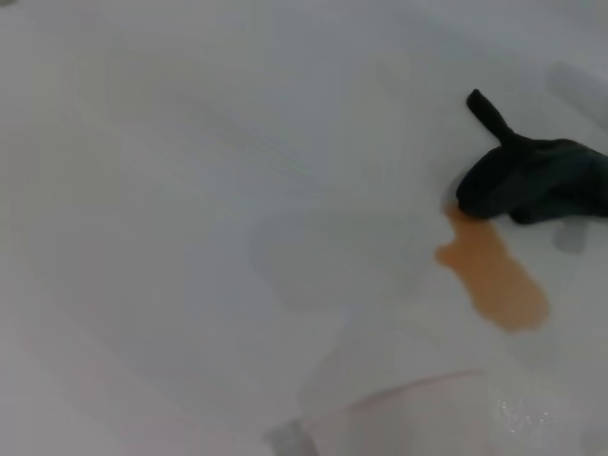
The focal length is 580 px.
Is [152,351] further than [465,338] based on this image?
No

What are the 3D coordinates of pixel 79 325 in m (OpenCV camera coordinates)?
(-0.095, 0.041, 0.254)

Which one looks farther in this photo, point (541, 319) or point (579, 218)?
point (579, 218)

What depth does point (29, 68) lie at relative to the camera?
343 mm

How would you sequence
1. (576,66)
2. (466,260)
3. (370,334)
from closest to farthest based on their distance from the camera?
(370,334), (466,260), (576,66)

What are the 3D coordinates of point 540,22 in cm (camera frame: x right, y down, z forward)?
(20.4, -17.6, 49.2)

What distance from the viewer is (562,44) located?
18.85 inches

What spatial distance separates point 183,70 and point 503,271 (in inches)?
8.96

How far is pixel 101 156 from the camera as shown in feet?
1.03

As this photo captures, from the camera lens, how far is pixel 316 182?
333mm

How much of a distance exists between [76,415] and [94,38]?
243 millimetres

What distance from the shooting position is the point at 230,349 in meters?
0.26

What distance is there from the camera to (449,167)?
1.189 feet

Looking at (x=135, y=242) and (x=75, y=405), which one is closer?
(x=75, y=405)

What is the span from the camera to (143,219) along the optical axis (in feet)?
0.96

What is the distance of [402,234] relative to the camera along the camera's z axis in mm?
322

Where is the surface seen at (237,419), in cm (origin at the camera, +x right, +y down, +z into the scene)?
(-2.5, 7.9, 24.2)

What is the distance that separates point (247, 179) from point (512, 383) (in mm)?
172

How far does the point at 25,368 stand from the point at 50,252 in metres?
0.06

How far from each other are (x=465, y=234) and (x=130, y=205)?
18.5 centimetres

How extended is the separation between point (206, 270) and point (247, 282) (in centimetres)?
2.1

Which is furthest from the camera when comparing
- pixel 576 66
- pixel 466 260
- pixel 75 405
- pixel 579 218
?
pixel 576 66

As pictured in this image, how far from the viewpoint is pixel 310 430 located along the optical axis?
0.24 meters
